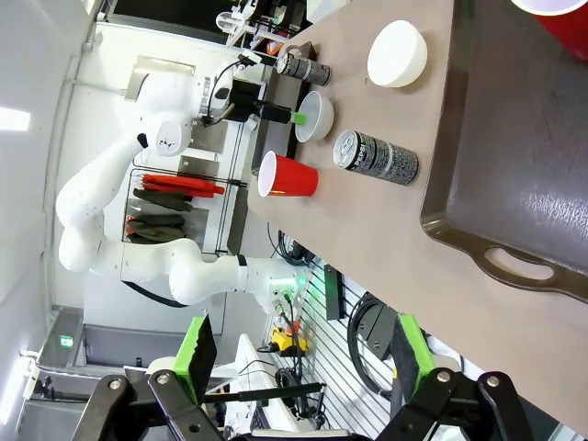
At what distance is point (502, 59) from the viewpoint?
310mm

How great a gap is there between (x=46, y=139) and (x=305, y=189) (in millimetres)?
3594

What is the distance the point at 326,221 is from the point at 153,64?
3.874 metres

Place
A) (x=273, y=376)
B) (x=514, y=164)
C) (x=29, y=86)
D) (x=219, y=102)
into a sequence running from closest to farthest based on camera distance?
(x=514, y=164)
(x=219, y=102)
(x=273, y=376)
(x=29, y=86)

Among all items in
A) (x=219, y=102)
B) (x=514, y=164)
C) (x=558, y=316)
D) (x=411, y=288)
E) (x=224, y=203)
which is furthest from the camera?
(x=224, y=203)

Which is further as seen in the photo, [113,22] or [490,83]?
[113,22]

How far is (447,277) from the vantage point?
37.5 centimetres

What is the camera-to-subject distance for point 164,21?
10.567ft

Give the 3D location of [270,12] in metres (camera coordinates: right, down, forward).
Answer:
(-0.265, -2.023, 2.676)

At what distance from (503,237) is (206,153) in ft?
13.596

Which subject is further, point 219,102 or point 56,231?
point 56,231

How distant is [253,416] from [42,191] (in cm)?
356.5

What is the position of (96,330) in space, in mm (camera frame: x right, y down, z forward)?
(-2783, 1404, 3848)

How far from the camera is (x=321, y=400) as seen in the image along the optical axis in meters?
0.733

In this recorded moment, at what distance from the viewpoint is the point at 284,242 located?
1.087 meters

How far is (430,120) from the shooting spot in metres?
0.426

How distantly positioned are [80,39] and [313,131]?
12.588 ft

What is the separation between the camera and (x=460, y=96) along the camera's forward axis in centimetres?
36.5

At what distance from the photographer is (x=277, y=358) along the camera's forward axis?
1069 millimetres

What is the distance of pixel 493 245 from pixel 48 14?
11.399 feet

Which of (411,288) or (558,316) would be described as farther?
(411,288)

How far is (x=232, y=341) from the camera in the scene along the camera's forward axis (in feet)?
14.140

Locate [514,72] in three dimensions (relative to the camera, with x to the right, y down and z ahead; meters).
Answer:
(0.246, -0.178, 0.296)
